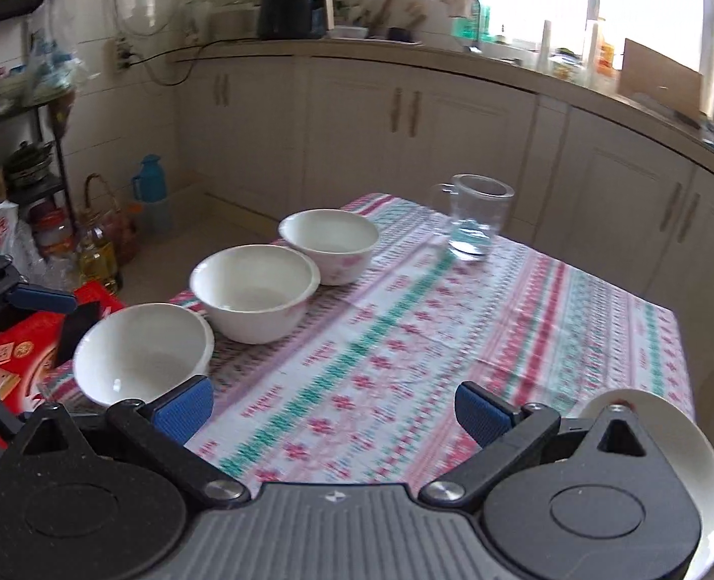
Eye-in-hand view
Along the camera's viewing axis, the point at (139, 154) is 147 centimeters out.
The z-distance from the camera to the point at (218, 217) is 171 centimeters.
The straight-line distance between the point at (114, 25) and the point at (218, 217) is 109 centimeters.
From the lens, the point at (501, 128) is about 90 centimeters away.
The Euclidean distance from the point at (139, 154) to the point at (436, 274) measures 164 centimeters.
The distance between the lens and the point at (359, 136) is 114 centimeters.
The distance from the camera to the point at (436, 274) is 45 centimeters.
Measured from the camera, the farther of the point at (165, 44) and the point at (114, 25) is the point at (165, 44).
